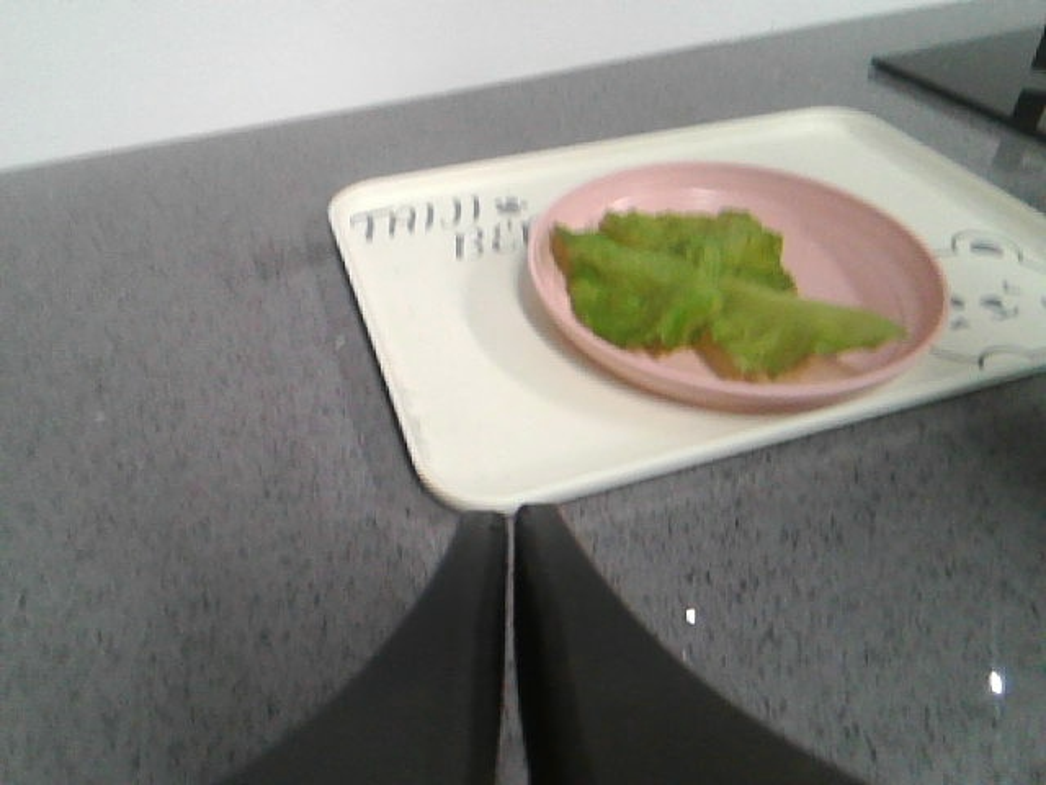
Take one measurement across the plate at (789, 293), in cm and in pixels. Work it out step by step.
Actual size ~ 19.0 cm
Edges: (529, 261), (946, 313)
Size in the image = sqrt((946 - 529)**2 + (313 - 261)**2) = 420 px
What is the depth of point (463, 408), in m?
0.352
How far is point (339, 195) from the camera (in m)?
0.483
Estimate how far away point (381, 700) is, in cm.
6.9
